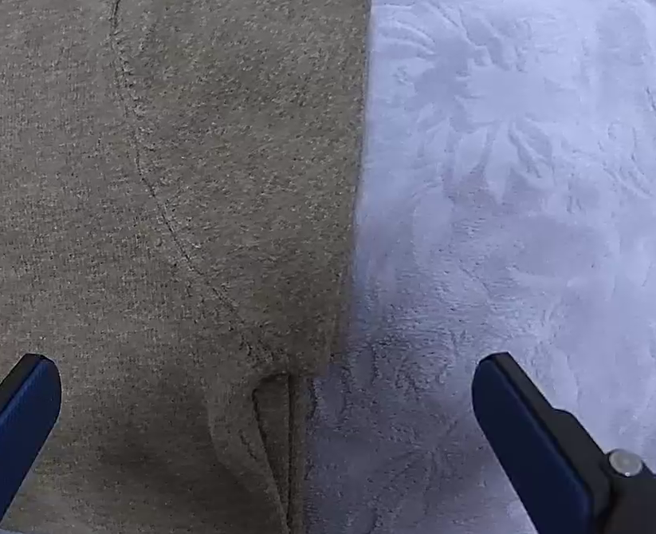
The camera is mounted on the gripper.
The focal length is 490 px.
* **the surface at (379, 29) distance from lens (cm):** 20.1
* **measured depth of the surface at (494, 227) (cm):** 20.4
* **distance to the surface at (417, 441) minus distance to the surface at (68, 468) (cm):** 3.9
